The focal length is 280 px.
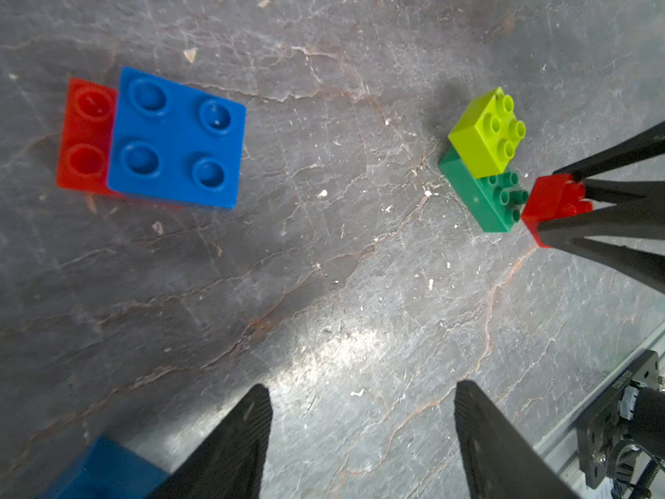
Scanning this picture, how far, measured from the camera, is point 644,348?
33.2 cm

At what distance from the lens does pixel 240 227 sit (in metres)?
0.129

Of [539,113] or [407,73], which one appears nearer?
[407,73]

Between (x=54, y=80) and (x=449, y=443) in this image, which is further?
(x=449, y=443)

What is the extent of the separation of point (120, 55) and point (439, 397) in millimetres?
230

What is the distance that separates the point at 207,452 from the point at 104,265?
78 mm

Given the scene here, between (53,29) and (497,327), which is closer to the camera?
(53,29)

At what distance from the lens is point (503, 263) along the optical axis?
0.206 metres

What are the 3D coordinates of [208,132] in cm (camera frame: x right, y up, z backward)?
(-3.6, 3.2, -8.6)

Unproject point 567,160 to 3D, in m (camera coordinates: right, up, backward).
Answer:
(0.226, 0.080, -0.242)

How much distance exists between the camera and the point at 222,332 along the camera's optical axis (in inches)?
5.02

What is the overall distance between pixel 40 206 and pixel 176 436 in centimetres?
9.4

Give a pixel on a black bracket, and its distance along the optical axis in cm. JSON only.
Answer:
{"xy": [621, 387], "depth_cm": 28.6}

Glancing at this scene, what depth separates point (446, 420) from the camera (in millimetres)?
184

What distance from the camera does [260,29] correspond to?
0.129 meters

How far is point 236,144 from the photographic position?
9.1 cm

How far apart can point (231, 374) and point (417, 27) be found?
209 mm

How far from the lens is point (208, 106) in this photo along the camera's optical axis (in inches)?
3.33
